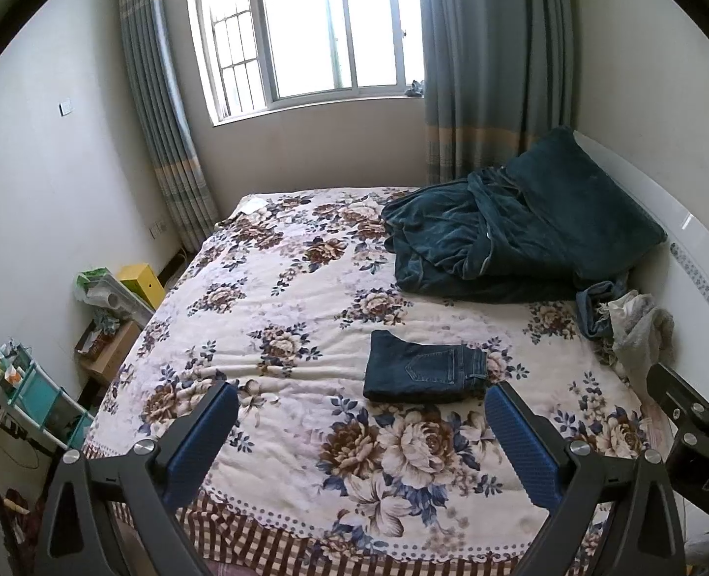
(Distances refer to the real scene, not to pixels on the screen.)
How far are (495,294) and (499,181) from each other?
584 millimetres

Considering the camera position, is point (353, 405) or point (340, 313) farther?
point (340, 313)

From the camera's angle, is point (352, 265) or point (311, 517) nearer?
point (311, 517)

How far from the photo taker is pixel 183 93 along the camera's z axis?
1.59 m

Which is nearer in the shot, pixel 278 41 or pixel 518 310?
pixel 518 310

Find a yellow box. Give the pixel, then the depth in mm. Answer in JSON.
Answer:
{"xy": [142, 283], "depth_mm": 1598}

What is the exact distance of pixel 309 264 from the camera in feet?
3.89

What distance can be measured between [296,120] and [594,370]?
2.00 meters

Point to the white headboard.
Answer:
(702,266)

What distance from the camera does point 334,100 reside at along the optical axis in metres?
1.64

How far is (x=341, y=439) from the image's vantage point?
662 millimetres

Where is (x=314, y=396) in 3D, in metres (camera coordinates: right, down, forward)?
(-0.105, 0.284, 0.757)

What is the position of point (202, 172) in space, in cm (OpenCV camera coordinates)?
(-119.3, -91.2, 204.2)

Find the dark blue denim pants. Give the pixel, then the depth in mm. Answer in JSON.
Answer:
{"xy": [424, 373], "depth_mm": 751}

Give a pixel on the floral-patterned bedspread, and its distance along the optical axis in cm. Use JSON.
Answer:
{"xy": [279, 305], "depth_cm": 103.1}

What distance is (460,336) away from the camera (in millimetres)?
856

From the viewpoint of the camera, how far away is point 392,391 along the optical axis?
71.5 cm

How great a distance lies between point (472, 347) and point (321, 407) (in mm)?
458

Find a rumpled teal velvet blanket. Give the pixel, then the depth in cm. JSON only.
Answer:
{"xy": [505, 246], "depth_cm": 87.5}

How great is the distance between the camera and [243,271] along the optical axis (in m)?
1.21

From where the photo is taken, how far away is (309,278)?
44.41 inches

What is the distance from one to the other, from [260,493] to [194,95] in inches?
91.16
